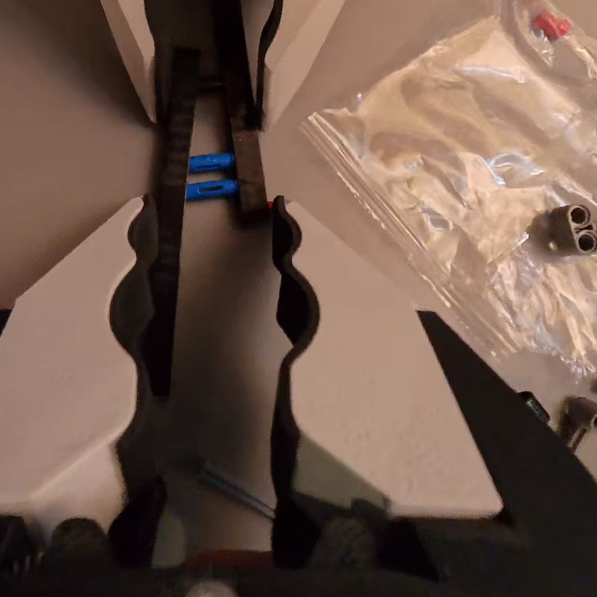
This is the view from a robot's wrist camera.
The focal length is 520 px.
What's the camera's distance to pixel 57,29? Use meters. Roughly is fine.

0.14 m.

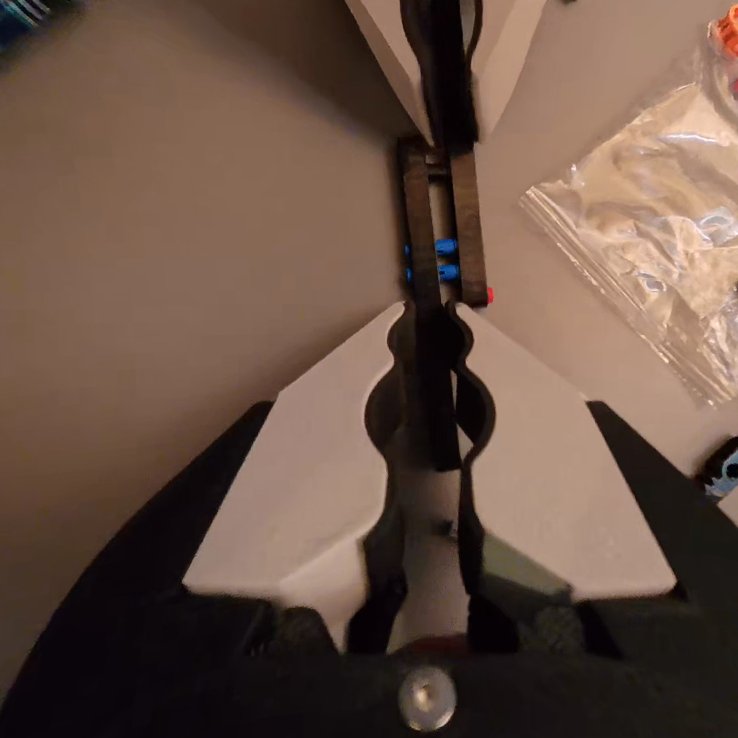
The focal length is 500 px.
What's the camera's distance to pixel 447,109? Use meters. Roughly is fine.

0.15 m.

